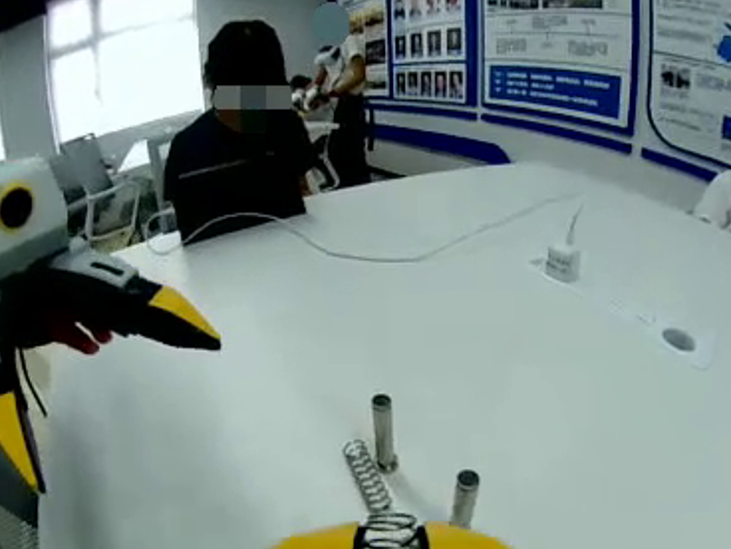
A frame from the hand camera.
- Say the depth of the spot at x=404, y=12.
A. 143.6 centimetres
B. 65.6 centimetres
C. 689.1 centimetres
D. 314.6 centimetres
- D
- Say the depth of the spot at x=271, y=237.
A. 197.6 centimetres
B. 94.0 centimetres
C. 64.8 centimetres
D. 136.3 centimetres
- C
- Say the depth of the spot at x=251, y=432.
A. 11.8 centimetres
B. 28.5 centimetres
C. 44.3 centimetres
D. 18.4 centimetres
- B
- Say the depth of the spot at x=283, y=366.
A. 103.4 centimetres
B. 60.5 centimetres
C. 35.4 centimetres
D. 20.7 centimetres
- C
- Say the depth of the spot at x=171, y=120.
A. 635.2 centimetres
B. 999.0 centimetres
C. 256.8 centimetres
D. 403.9 centimetres
- D
- Say the depth of the spot at x=513, y=10.
A. 73.8 centimetres
B. 127.5 centimetres
C. 220.5 centimetres
- C
- Depth estimate for the spot at x=237, y=464, please.
A. 55.8 centimetres
B. 120.9 centimetres
C. 25.8 centimetres
D. 261.5 centimetres
- C
